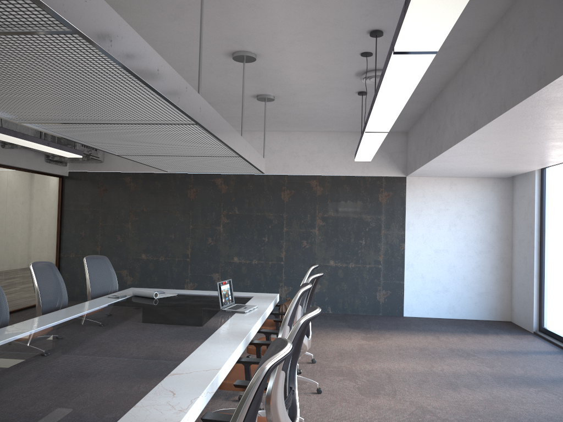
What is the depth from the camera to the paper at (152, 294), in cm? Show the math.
Edge pixels: (132, 291), (176, 295)
Real size parallel to the image plane: about 51.8 cm
Apparent size = sqrt((176 - 132)^2 + (295 - 291)^2) = 44 px
Focal length: about 490 px
Depth = focal length * real size / apparent size = 490 * 51.8 / 44 = 576.9 cm
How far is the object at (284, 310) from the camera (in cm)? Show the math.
Edge pixels: (291, 298), (281, 319)
Real size parallel to the image plane: about 26.8 cm
Apparent size = sqrt((291 - 281)^2 + (319 - 298)^2) = 23 px
Depth = focal length * real size / apparent size = 490 * 26.8 / 23 = 571.0 cm
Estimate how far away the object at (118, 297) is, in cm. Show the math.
Edge pixels: (107, 297), (126, 296)
Real size parallel to the image plane: about 21.1 cm
Apparent size = sqrt((126 - 107)^2 + (297 - 296)^2) = 19 px
Depth = focal length * real size / apparent size = 490 * 21.1 / 19 = 544.2 cm
